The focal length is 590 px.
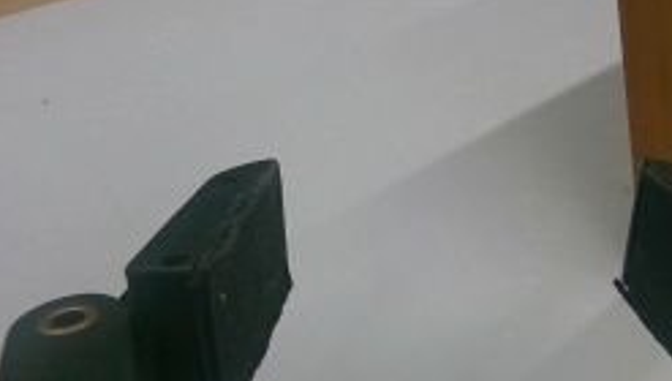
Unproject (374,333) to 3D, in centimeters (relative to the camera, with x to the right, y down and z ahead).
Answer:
(1.2, 4.6, 18.6)

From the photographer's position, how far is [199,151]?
10.23 inches

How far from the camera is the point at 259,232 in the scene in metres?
0.092

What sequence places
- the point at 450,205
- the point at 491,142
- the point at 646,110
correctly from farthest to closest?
the point at 491,142 → the point at 450,205 → the point at 646,110

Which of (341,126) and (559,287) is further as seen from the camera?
(341,126)

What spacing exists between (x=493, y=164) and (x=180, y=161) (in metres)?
0.129

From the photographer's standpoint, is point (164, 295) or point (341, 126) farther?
point (341, 126)

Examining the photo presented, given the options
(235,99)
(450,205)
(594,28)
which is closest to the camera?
(450,205)

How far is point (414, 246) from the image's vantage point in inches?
8.33

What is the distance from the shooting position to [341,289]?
20.0cm

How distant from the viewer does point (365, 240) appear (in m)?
0.216

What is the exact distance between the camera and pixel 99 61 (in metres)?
0.319

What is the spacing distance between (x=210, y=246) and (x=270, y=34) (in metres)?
0.267

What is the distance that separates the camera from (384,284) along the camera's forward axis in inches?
7.89

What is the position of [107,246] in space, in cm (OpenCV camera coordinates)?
(-8.0, 2.0, 22.4)

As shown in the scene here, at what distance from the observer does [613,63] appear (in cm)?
28.9

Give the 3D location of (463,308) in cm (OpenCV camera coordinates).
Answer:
(4.2, 3.9, 19.0)

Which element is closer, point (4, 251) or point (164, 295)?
point (164, 295)

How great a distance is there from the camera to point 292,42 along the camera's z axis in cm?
32.2

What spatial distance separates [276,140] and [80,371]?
0.200 m

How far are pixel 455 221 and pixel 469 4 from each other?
17.6 centimetres

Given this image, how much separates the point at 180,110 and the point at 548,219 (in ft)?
0.558

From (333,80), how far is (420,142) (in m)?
0.063
